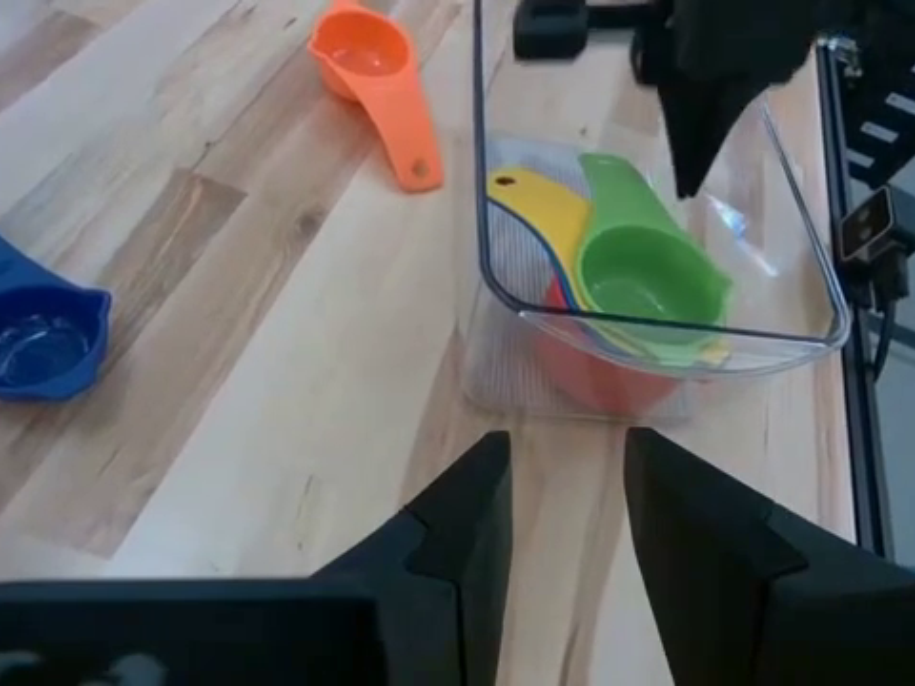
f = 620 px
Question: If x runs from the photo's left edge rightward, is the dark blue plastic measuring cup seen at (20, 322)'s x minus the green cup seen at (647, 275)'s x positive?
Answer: no

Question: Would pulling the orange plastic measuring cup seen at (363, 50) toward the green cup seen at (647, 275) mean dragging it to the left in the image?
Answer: no

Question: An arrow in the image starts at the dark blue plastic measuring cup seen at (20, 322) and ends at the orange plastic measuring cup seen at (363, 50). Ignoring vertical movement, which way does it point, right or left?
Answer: right

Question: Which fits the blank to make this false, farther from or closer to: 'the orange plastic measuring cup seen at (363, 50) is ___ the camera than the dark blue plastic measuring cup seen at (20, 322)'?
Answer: closer to

